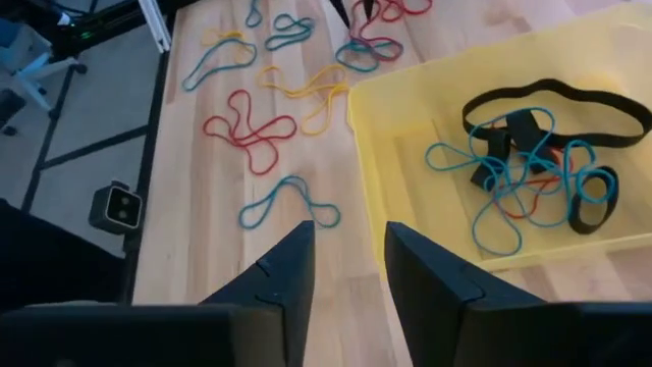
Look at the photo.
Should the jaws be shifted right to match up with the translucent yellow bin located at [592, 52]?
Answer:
Yep
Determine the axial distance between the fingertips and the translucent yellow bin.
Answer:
227 millimetres
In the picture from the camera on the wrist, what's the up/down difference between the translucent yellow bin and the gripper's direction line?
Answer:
Up 61 millimetres
